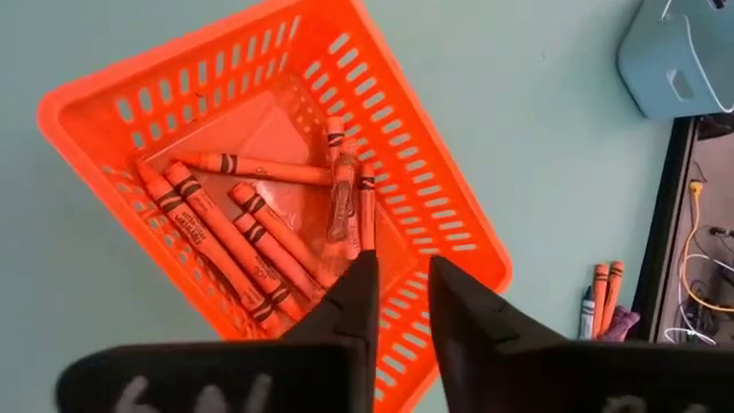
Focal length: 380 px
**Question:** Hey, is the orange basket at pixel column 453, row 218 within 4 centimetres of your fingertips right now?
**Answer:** no

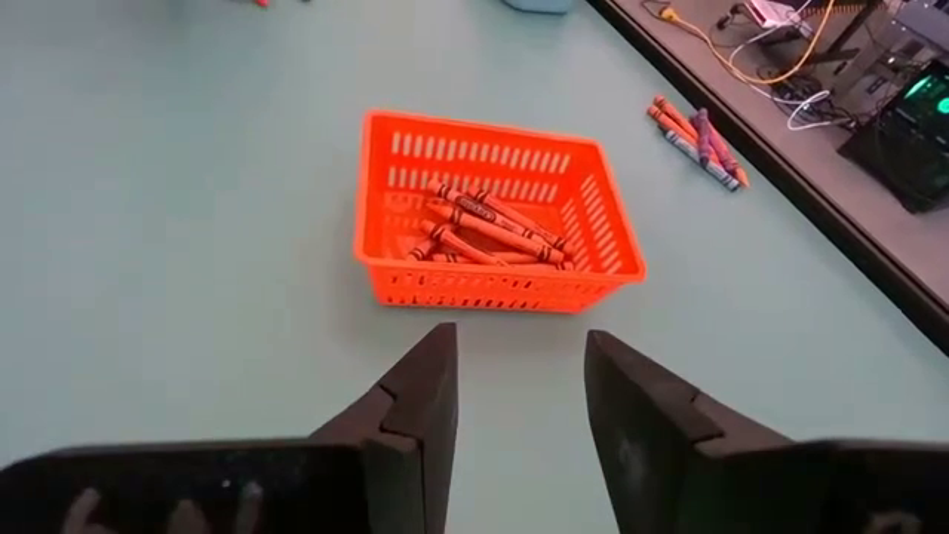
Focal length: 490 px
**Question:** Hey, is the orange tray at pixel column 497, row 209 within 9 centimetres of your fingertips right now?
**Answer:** no

